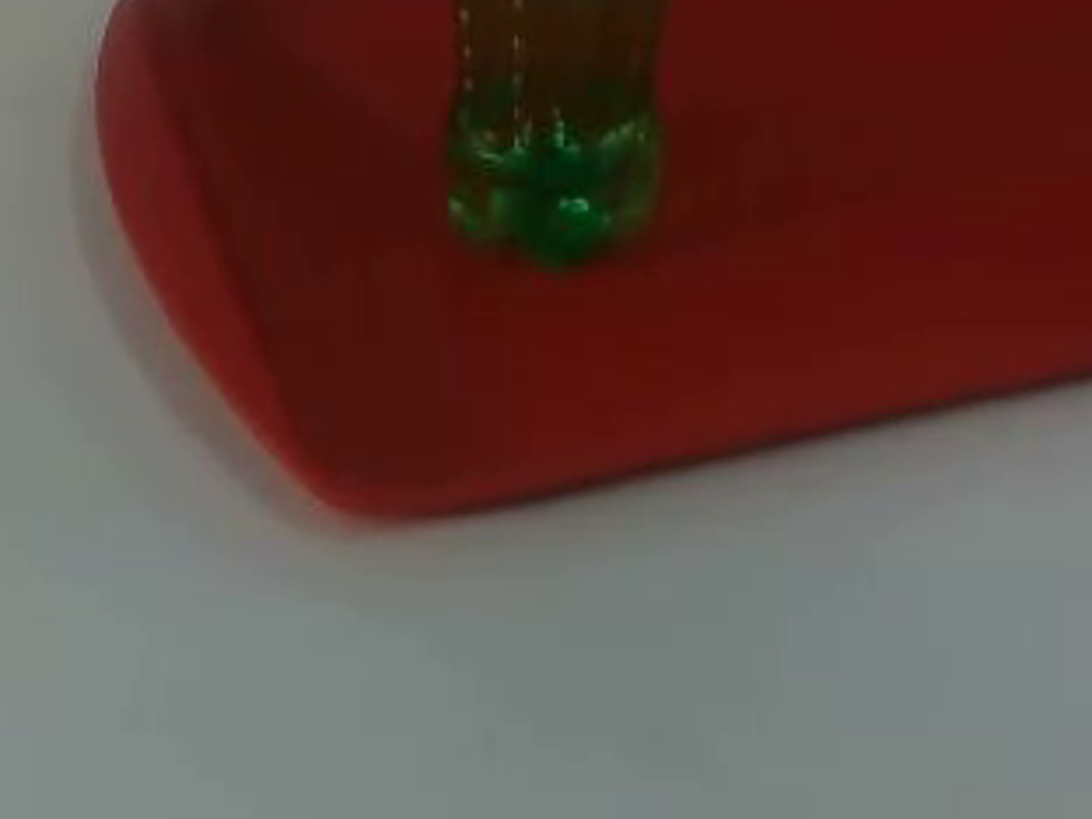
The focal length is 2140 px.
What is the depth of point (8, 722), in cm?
51.4
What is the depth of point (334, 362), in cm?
59.1
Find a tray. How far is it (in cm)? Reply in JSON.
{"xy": [894, 299], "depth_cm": 60.4}
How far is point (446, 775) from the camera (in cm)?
50.2
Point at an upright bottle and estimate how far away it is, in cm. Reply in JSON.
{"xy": [551, 50], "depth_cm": 56.5}
